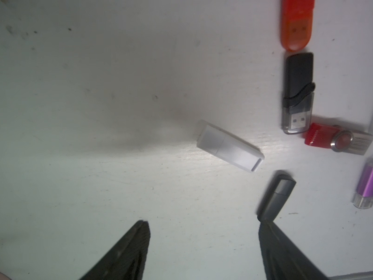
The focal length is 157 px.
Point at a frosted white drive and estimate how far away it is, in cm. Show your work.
Position in the image: (230, 149)
Endpoints: (200, 133), (260, 162)
Apparent size = √((260 − 200)² + (162 − 133)²) = 67 px
True size ≈ 5.5 cm
Distance from the camera = focal length × true size ÷ apparent size = 157 × 5.5 ÷ 67 = 12.9 cm
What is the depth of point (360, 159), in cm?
14.4
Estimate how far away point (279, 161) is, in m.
0.141
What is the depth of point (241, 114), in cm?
12.4
